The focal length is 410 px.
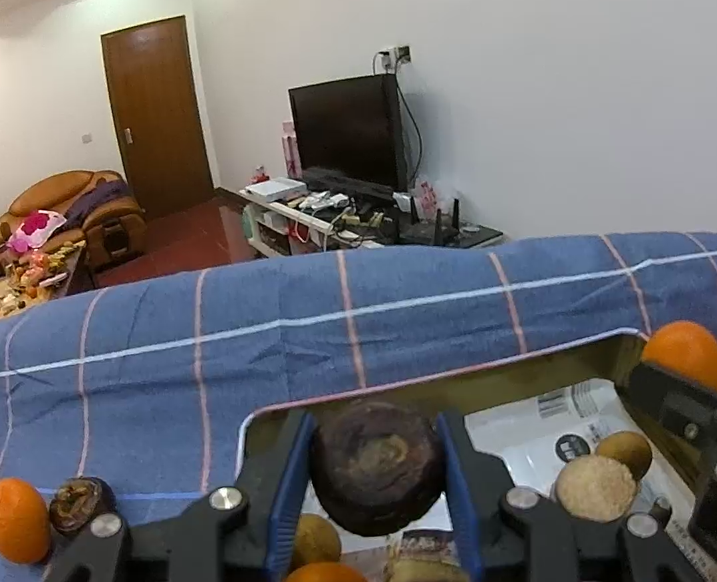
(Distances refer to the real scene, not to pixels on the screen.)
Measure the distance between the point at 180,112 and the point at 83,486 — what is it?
14.446 ft

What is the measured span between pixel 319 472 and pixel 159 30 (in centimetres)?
462.9

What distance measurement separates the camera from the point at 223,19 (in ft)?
8.941

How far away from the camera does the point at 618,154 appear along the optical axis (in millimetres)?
865

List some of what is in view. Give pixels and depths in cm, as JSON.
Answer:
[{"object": "dark brown wrinkled fruit", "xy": [377, 468], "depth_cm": 9.6}, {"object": "gold-walled tray", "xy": [451, 380], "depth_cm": 17.5}, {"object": "pale round fruit", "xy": [595, 490], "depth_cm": 12.1}, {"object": "blue checked cloth", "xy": [151, 358], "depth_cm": 22.1}]

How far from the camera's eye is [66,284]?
144.1 cm

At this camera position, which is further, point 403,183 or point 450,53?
point 403,183

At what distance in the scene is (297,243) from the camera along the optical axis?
193.2cm

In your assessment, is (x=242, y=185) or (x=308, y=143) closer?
(x=308, y=143)

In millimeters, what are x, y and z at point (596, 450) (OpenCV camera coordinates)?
(106, 70, 150)

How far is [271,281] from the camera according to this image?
0.238 metres

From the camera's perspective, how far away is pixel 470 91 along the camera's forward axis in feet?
3.950

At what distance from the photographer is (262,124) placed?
8.904 feet

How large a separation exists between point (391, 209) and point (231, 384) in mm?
1302

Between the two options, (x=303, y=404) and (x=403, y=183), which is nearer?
(x=303, y=404)

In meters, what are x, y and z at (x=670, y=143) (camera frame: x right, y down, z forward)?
(0.739, -0.373, 0.722)

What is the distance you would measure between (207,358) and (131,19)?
4536mm

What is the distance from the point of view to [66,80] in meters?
2.826
